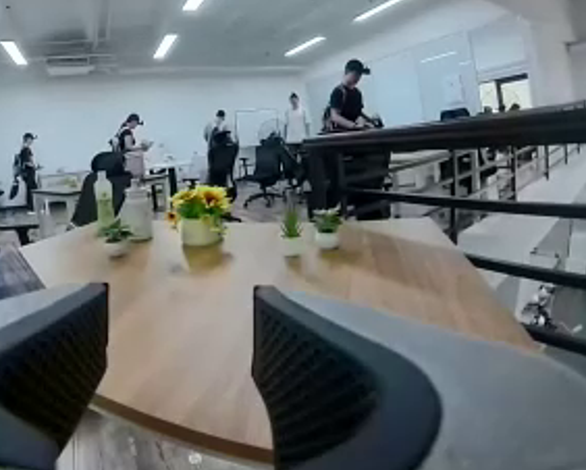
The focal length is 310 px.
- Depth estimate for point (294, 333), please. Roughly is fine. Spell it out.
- Nine centimetres
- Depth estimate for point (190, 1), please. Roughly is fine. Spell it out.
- Two hundred ninety-four centimetres
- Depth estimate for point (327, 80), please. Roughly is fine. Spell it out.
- Five hundred sixty-eight centimetres
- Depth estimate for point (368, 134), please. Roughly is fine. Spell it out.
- One hundred eighteen centimetres
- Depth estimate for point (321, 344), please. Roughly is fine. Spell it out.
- Eight centimetres
